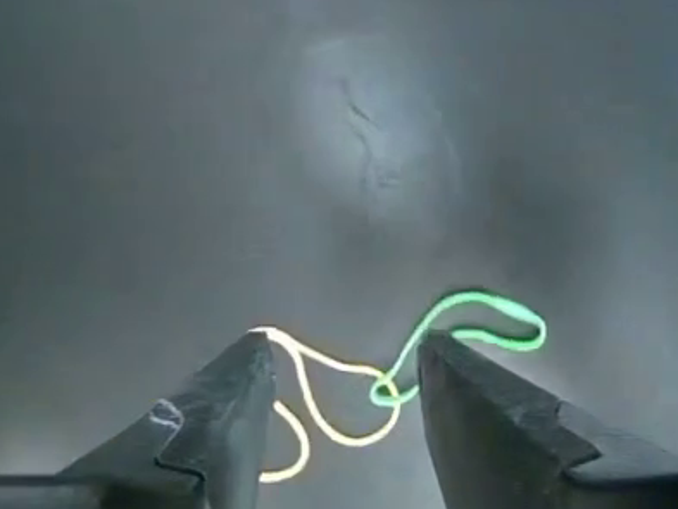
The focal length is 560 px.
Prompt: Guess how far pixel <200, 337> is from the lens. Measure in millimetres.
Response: Its depth is about 256 millimetres.

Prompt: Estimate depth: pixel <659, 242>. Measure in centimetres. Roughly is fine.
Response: Estimated at 21 centimetres.

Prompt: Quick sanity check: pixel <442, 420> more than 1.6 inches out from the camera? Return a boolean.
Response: true

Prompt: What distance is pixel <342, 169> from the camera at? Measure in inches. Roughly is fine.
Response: 9 inches from the camera.

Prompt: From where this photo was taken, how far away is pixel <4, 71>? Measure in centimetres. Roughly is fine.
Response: Looks like 27 centimetres.

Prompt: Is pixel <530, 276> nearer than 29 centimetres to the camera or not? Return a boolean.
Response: true

